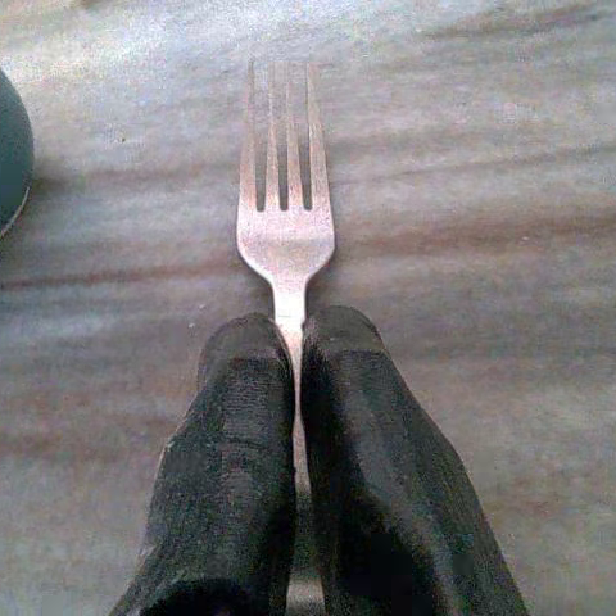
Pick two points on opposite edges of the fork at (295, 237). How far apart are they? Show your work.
Actual span ≈ 2.3 cm
Edges: (238, 237), (334, 237)
Apparent span = 334 − 238 = 96 px
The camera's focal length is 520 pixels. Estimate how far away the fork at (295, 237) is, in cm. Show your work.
Depth = focal length × actual span / apparent span = 520 × 2.3 / 96 = 12.5 cm
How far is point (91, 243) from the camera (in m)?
0.139
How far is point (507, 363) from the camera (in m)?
0.097
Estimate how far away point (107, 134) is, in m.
0.160
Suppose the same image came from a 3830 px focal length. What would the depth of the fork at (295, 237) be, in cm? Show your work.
Depth = focal length × actual span / apparent span = 3830 × 2.3 / 96 = 91.8 cm
